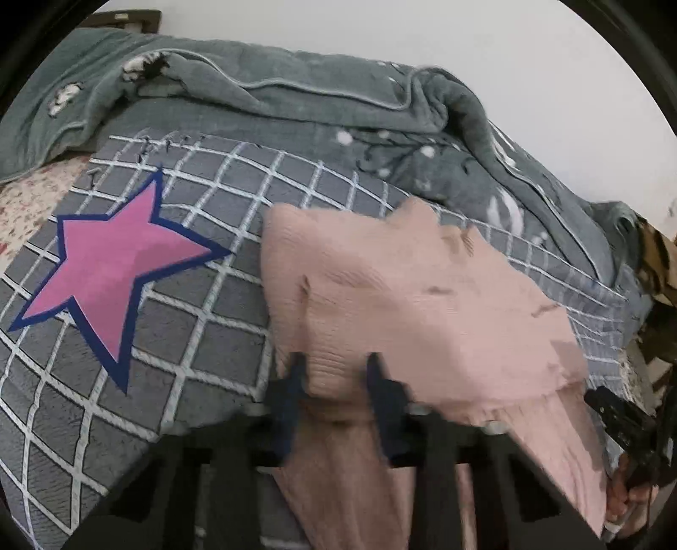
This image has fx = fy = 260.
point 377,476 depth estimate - 4 inches
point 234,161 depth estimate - 8 inches
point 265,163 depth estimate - 9 inches
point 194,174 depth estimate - 8 inches
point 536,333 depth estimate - 9 inches
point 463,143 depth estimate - 12 inches
